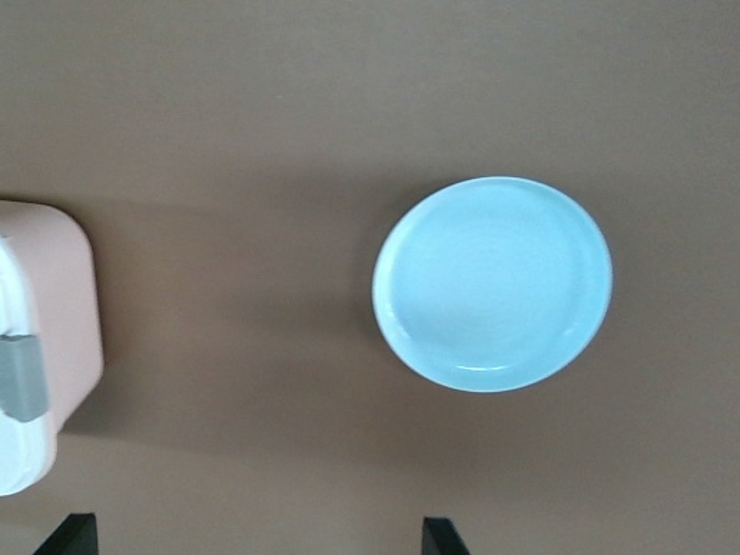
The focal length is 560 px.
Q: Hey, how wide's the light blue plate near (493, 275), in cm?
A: about 18.5 cm
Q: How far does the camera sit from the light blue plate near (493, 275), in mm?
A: about 458 mm
